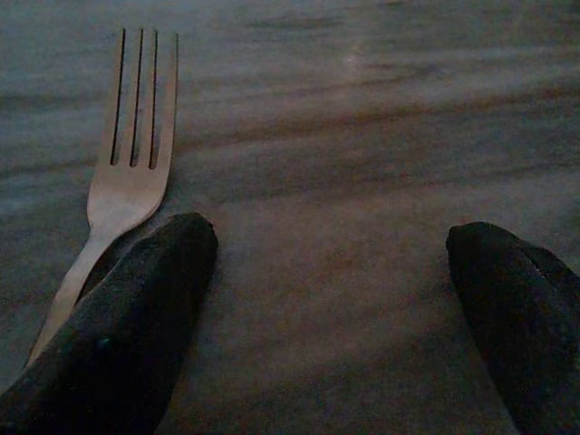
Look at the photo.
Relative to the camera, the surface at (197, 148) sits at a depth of 4.8 inches.
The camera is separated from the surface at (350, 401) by 3.1 inches.
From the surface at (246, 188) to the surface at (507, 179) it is 3.4 inches.
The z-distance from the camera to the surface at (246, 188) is 4.5 inches.
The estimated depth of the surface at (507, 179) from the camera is 4.9 inches.
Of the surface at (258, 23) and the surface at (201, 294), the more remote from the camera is the surface at (258, 23).
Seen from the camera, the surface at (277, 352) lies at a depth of 3.3 inches.
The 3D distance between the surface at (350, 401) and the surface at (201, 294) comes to 1.6 inches.
